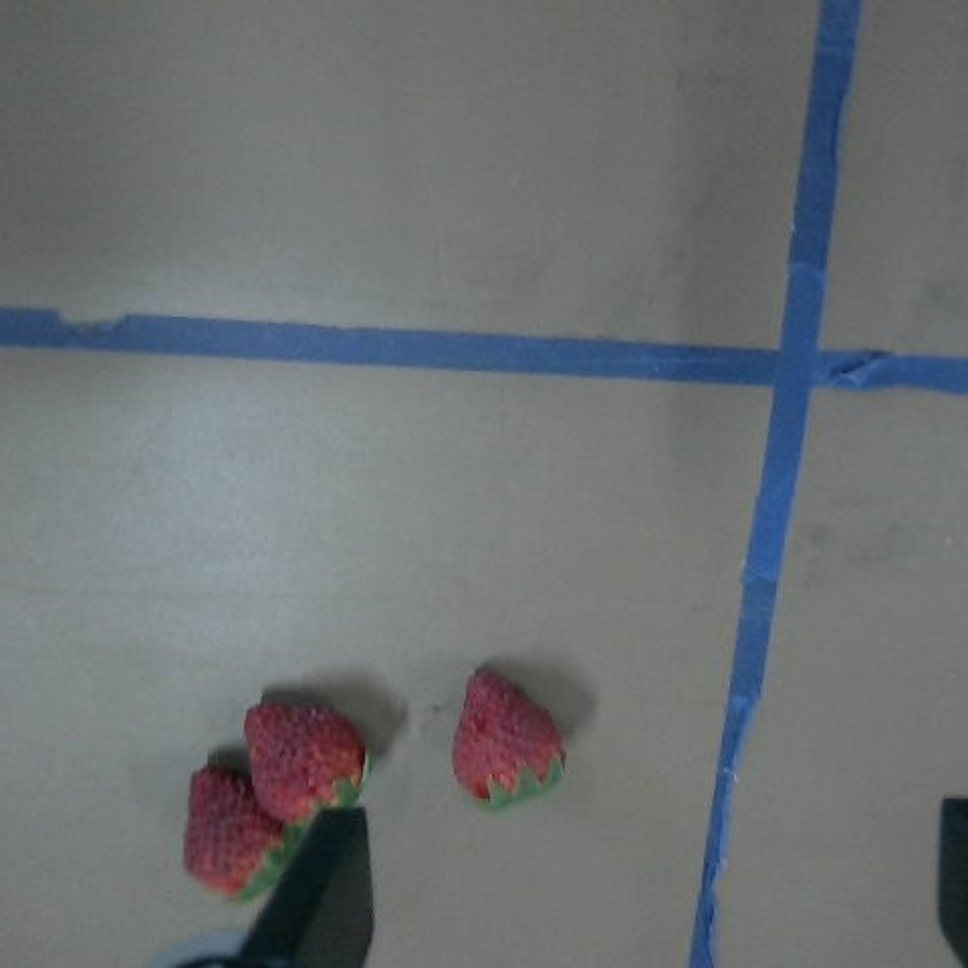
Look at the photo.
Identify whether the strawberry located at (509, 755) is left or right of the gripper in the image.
left
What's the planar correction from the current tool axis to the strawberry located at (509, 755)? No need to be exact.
1in to the left, 1in down
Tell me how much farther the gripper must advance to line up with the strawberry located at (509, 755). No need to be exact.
around 4in
